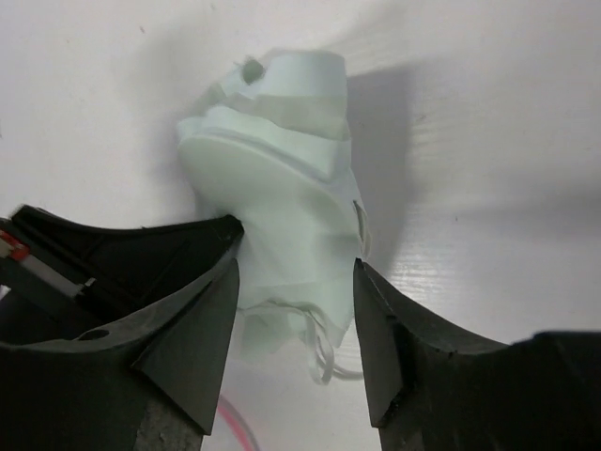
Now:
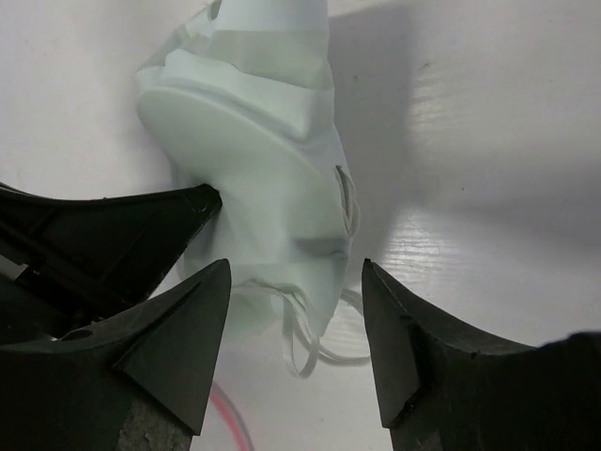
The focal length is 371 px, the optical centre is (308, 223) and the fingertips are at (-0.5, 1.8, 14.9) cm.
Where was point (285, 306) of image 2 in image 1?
[307, 321]
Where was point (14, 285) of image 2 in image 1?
[72, 302]
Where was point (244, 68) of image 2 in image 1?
[280, 123]
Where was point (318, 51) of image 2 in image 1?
[340, 111]
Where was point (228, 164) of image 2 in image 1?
[257, 199]
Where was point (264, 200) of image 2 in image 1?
[287, 228]
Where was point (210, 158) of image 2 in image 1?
[241, 193]
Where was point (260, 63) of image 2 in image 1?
[294, 120]
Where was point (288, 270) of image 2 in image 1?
[306, 289]
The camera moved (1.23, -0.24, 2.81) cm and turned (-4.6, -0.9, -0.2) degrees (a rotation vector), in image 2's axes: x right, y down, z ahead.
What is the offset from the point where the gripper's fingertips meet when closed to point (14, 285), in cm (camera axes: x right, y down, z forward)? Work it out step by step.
Same point in image 1: (72, 302)
Lens distortion: small
Without the rotation = (72, 302) rotated by (4.6, 0.9, 0.2) degrees = (83, 270)
Parallax in x = 83 − 14 = 69 px
Pixels from centre = 83 − 308 = -225 px
Depth = (focal length × move right − pixels from centre × move ahead) / parallax = (371 × 1.23 − (-225) × 2.81) / 69 = (456.33 − (-632.25)) / 69 = 1088.58 / 69 = 15.8 cm
Right of the camera ≈ -12.7 cm
Down from the camera ≈ 2.7 cm
From the fingertips = (right, down, depth) − fingertips = (-12.7, 2.7, 15.8) − (-0.5, 1.8, 14.9) = (-12.2, 0.9, 0.9) cm
Between the fingers? no
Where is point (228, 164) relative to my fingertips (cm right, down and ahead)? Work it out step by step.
Same point in image 1: (257, 199)
Lens distortion: small
Without the rotation = (257, 199) rotated by (4.6, 0.9, 0.2) degrees = (263, 169)
Parallax in x = 263 − 228 = 35 px
Pixels from centre = 263 − 308 = -45 px
Depth = (focal length × move right − pixels from centre × move ahead) / parallax = (371 × 1.23 − (-45) × 2.81) / 35 = (456.33 − (-126.45)) / 35 = 582.78 / 35 = 16.7 cm
Right of the camera = (x − centre x) × depth / focal length = (228 − 308) × 16.7 / 371 = -3.6 cm
Down from the camera = (y − centre y) × depth / focal length = (164 − 223) × 16.7 / 371 = -2.7 cm
From the fingertips = (right, down, depth) − fingertips = (-3.6, -2.7, 16.7) − (-0.5, 1.8, 14.9) = (-3.1, -4.5, 1.8) cm
Between the fingers? no
